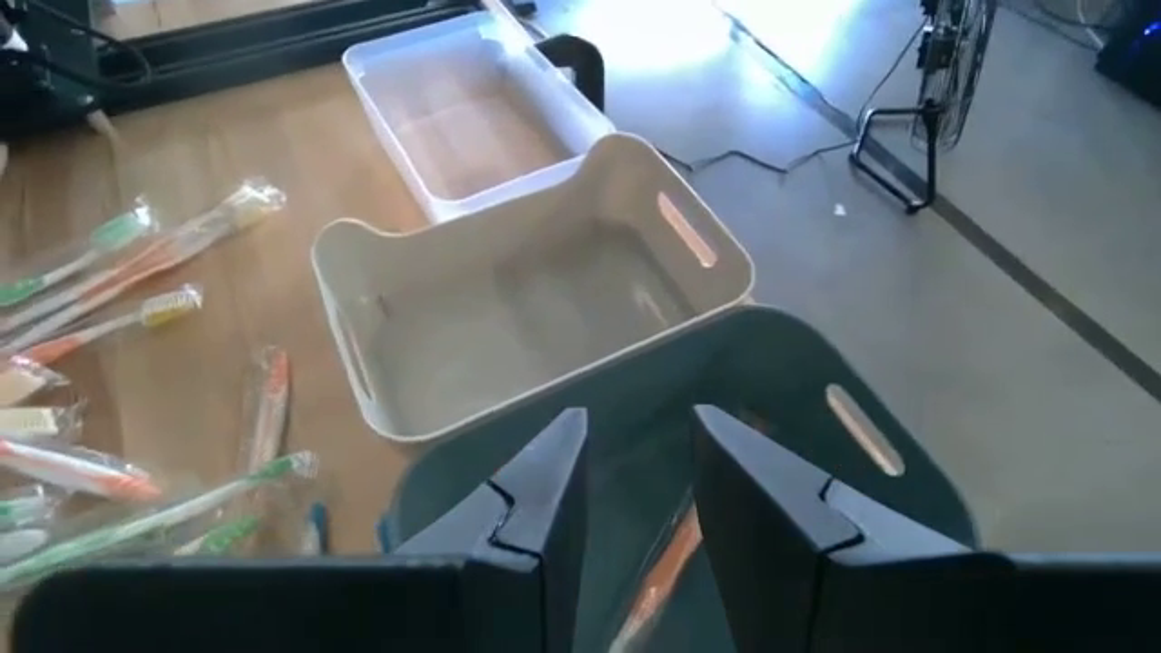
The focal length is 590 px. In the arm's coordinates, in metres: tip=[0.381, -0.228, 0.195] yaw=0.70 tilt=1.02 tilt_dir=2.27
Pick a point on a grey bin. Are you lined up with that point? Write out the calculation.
Grey bin: pixel (751, 363)
Where the gripper would land if it went straight down: (613, 637)
Error right in the picture ≈ 0.071 m
Error up in the picture ≈ 0.117 m
Picture right, in the arm's axes = (cos(yaw), sin(yaw)) = (cos(0.70), sin(0.70)) = (0.765, 0.644)
Picture up, in the arm's axes = (-sin(yaw), cos(yaw)) = (-0.644, 0.765)
Move = error right · picture right + error up · picture up = 0.071 · (0.765, 0.644) + 0.117 · (-0.644, 0.765) = (-0.021, 0.135) m
Target = tip + move = (0.381, -0.228) + (-0.021, 0.135) = (0.360, -0.093) m
Distance to move = √((-0.021)² + 0.135²) = 0.137 m
Lined up (within 0.02 m)? 0.137 ≥ 0.02, so no
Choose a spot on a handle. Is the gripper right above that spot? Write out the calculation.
Handle: pixel (566, 48)
Where the gripper would land if it went straight down: (613, 637)
Error right in the picture ≈ -0.033 m
Error up in the picture ≈ 0.420 m
Picture right, in the arm's axes = (cos(yaw), sin(yaw)) = (cos(0.70), sin(0.70)) = (0.765, 0.644)
Picture up, in the arm's axes = (-sin(yaw), cos(yaw)) = (-0.644, 0.765)
Move = error right · picture right + error up · picture up = -0.033 · (0.765, 0.644) + 0.420 · (-0.644, 0.765) = (-0.296, 0.300) m
Target = tip + move = (0.381, -0.228) + (-0.296, 0.300) = (0.085, 0.072) m
Distance to move = √((-0.296)² + 0.300²) = 0.421 m
Lined up (within 0.02 m)? 0.421 ≥ 0.02, so no
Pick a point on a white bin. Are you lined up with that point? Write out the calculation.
White bin: pixel (485, 305)
Where the gripper would land if it went straight down: (613, 637)
Error right in the picture ≈ -0.078 m
Error up in the picture ≈ 0.184 m
Picture right, in the arm's axes = (cos(yaw), sin(yaw)) = (cos(0.70), sin(0.70)) = (0.765, 0.644)
Picture up, in the arm's axes = (-sin(yaw), cos(yaw)) = (-0.644, 0.765)
Move = error right · picture right + error up · picture up = -0.078 · (0.765, 0.644) + 0.184 · (-0.644, 0.765) = (-0.178, 0.091) m
Target = tip + move = (0.381, -0.228) + (-0.178, 0.091) = (0.203, -0.137) m
Distance to move = √((-0.178)² + 0.091²) = 0.200 m
Lined up (within 0.02 m)? 0.200 ≥ 0.02, so no
